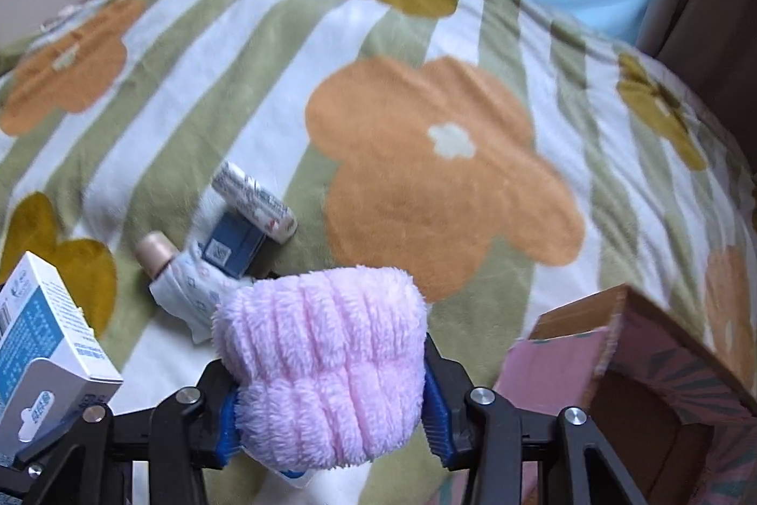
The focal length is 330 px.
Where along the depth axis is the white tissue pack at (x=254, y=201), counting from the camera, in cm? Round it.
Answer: Approximately 23 centimetres.
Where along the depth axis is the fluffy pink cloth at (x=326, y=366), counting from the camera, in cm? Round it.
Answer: Approximately 8 centimetres.
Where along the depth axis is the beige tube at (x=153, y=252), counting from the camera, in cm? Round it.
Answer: Approximately 24 centimetres.
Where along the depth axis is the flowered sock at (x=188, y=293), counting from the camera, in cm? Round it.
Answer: Approximately 23 centimetres.
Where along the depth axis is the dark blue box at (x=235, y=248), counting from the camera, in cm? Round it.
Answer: Approximately 24 centimetres.
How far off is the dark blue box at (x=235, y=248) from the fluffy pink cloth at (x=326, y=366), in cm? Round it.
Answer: 17 centimetres or so.
